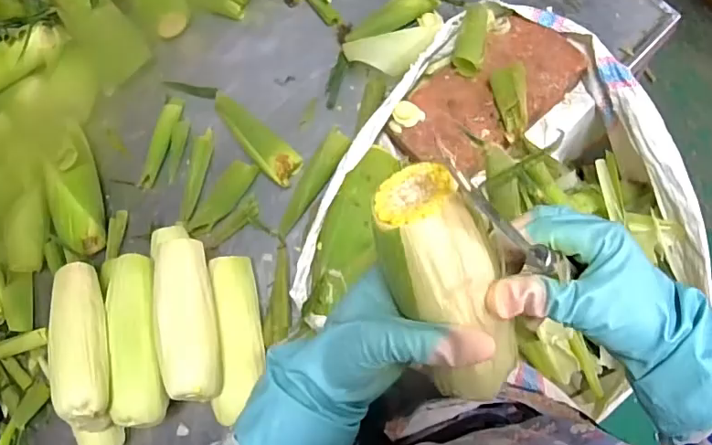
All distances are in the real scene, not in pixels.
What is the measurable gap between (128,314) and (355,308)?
1.030 ft

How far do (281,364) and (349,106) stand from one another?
40.5 centimetres

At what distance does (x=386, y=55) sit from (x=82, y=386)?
49.3 centimetres

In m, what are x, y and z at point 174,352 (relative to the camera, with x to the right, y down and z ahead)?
(-0.182, 0.126, 0.530)

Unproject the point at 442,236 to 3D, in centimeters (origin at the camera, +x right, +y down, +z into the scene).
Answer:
(4.6, 0.7, 29.7)

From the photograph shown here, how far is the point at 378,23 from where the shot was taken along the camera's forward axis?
2.273 ft

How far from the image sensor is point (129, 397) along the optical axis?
1.741 ft

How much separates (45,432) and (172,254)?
0.39 meters

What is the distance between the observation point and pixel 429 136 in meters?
0.61

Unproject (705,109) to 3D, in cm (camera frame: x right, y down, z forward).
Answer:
(110.3, -39.6, 152.4)

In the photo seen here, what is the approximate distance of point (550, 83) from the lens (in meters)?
0.60

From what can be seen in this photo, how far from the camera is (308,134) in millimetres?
689

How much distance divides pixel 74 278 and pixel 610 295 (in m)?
0.52

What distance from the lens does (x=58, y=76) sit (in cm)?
75.7

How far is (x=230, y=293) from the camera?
0.59 meters

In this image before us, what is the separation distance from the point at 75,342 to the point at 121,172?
29.8 centimetres

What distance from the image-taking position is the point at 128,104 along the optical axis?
766 millimetres

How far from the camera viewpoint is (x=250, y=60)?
0.75m
